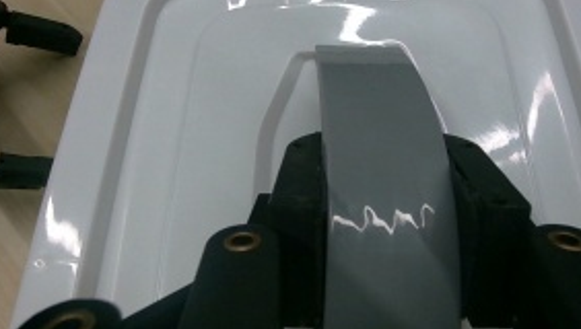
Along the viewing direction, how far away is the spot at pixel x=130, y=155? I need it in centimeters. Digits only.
13
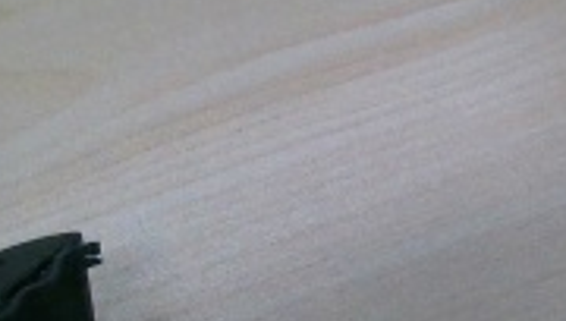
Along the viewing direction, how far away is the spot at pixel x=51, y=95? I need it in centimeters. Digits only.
13
